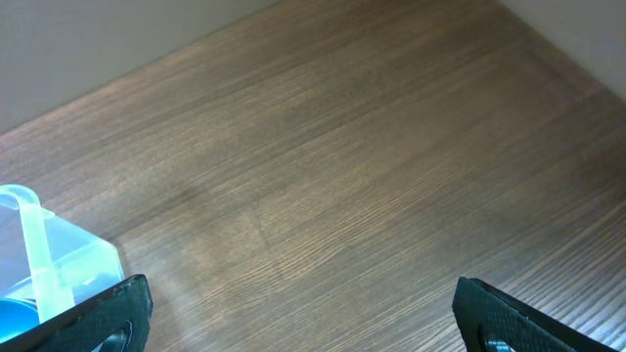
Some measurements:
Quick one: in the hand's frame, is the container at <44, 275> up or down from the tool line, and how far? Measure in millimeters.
It's 89 millimeters down.
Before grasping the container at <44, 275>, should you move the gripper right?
Nope
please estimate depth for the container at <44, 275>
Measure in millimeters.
Roughly 227 millimeters from the viewpoint.
